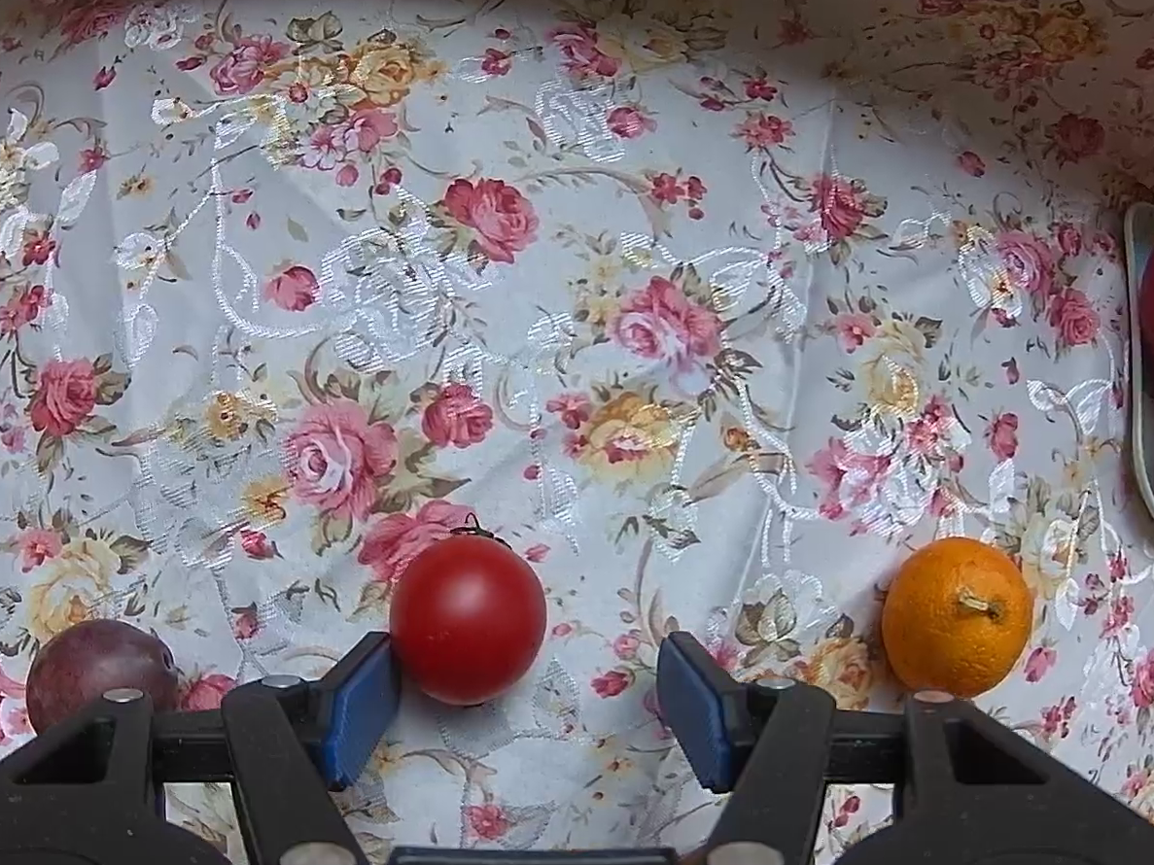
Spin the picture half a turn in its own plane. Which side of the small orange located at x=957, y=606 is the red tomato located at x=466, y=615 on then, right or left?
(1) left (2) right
(2) right
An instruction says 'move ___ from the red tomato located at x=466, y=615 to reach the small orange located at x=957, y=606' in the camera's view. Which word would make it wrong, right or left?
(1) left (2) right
(1) left
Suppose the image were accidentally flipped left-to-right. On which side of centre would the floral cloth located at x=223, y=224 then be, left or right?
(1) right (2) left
(1) right
